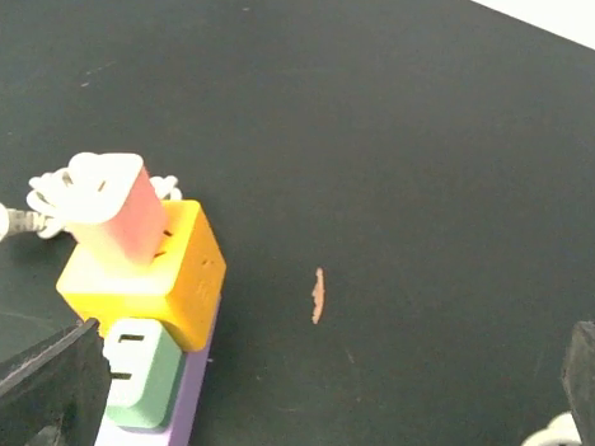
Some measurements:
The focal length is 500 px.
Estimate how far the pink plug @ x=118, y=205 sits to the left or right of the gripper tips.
left 3.6 inches
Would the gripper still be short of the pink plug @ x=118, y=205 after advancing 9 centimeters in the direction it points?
yep
